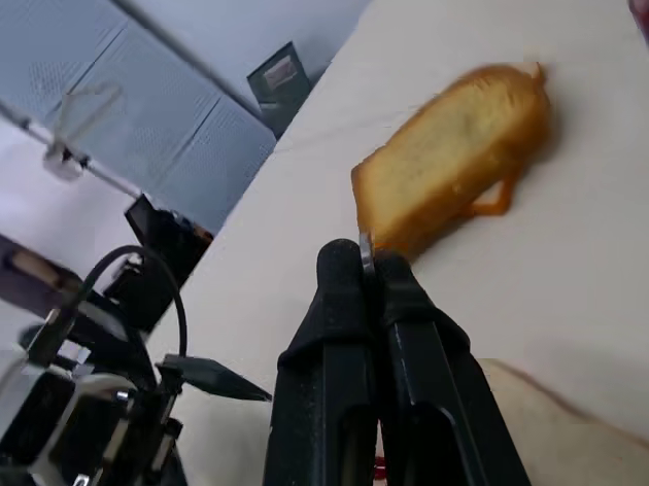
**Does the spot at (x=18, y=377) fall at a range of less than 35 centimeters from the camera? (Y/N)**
Y

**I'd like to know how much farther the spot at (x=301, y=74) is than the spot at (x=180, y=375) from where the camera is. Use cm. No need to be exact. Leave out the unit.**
82

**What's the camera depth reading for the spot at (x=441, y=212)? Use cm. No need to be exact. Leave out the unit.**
25

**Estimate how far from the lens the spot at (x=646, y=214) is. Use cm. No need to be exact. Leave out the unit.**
17

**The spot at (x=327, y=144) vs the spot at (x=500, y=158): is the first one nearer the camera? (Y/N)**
N

